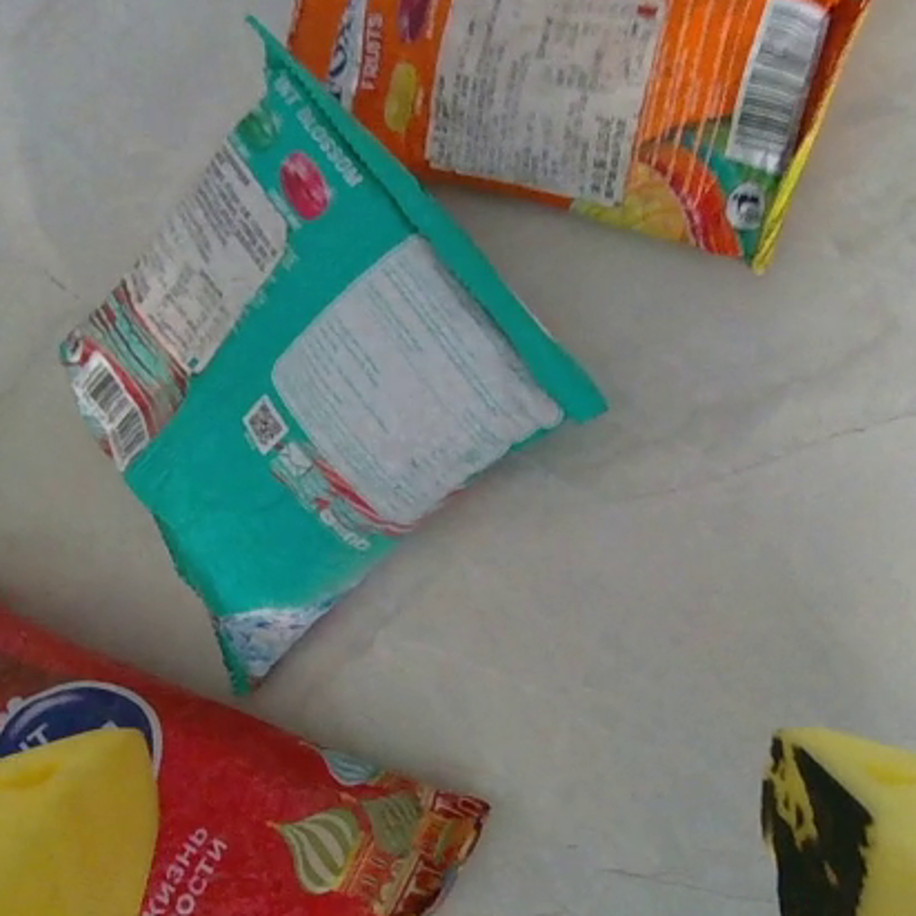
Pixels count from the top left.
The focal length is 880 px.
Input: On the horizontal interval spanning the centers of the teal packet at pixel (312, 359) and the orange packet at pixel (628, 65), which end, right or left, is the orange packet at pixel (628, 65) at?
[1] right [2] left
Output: 1
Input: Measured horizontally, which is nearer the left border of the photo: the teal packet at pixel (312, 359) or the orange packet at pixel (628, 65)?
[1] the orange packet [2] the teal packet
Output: 2
